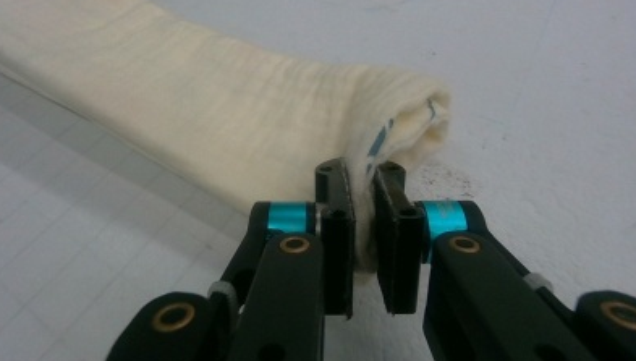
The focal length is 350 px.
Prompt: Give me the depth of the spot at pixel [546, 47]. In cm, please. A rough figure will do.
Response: around 17 cm

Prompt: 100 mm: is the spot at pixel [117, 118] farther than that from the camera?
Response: yes

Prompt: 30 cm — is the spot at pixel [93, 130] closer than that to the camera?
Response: yes

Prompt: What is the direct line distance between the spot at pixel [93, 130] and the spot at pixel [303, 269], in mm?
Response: around 149 mm

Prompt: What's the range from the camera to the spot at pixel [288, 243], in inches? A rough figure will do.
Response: around 3 in

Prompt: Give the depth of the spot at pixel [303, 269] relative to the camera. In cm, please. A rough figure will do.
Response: around 6 cm

